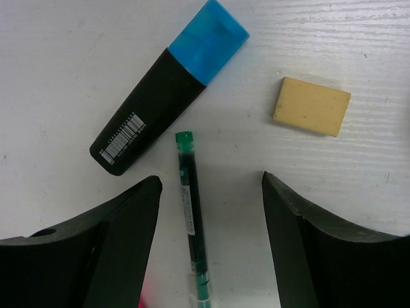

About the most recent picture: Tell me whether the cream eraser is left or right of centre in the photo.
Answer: right
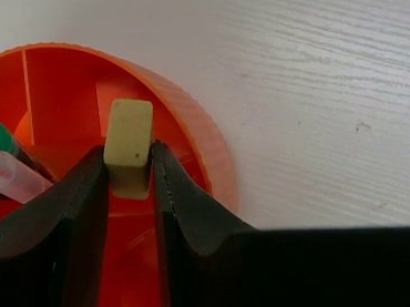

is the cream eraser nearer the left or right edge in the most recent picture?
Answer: left
